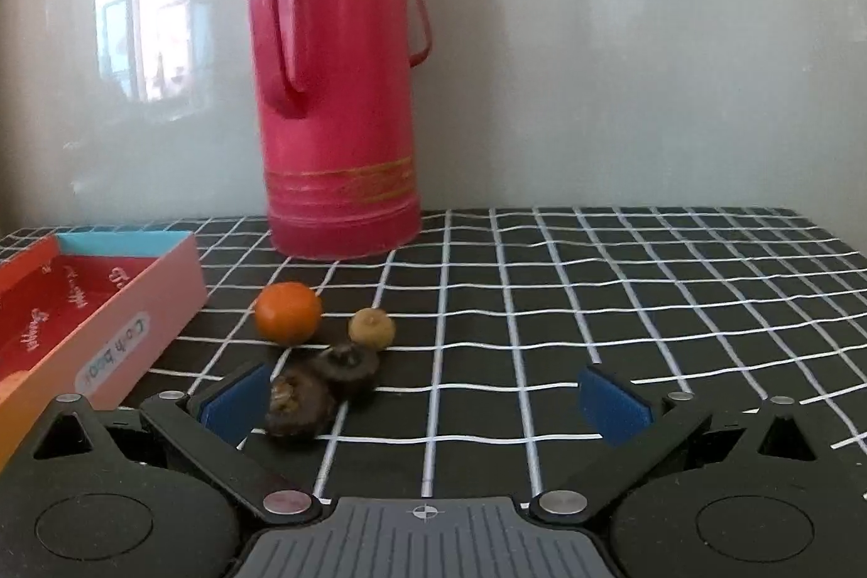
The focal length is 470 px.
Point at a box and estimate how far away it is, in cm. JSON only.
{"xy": [88, 337], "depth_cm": 20.1}
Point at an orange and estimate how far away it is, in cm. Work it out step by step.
Pixel: (288, 308)
Endpoints: (288, 282), (288, 346)
Size in pixels = 346 - 282 = 64 px
True size ~ 3.9 cm
Distance = focal length * true size / size in pixels = 470 * 3.9 / 64 = 28.6 cm
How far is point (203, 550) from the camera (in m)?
0.044
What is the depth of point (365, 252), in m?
0.410
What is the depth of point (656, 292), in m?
0.325
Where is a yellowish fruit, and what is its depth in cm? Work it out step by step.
Pixel: (371, 328)
Endpoints: (350, 319), (394, 335)
Size in pixels = sqrt((394 - 350)**2 + (335 - 319)**2) = 47 px
True size ~ 2.8 cm
Distance = focal length * true size / size in pixels = 470 * 2.8 / 47 = 28.0 cm
